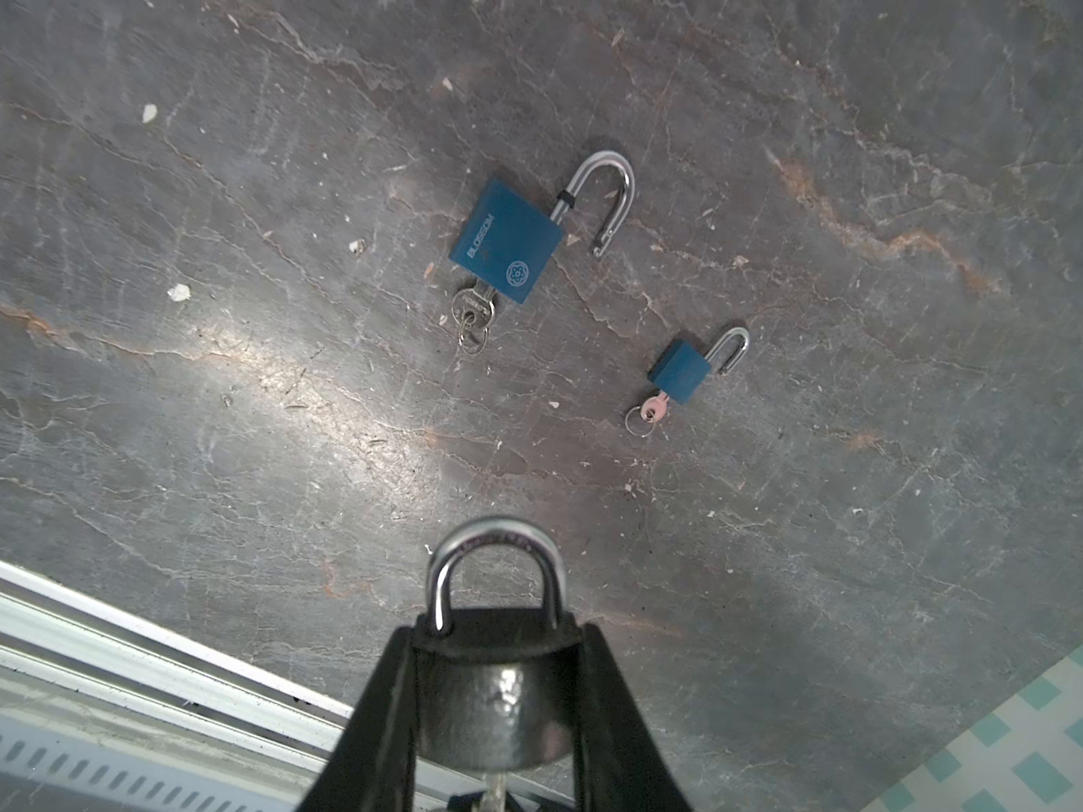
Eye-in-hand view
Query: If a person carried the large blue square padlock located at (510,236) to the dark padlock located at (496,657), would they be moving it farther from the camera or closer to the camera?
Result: closer
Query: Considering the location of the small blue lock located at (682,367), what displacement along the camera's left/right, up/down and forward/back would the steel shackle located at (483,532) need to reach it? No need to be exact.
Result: right 100 millimeters / up 38 millimeters / forward 143 millimeters
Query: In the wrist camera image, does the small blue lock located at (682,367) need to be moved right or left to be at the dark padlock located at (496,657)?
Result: left
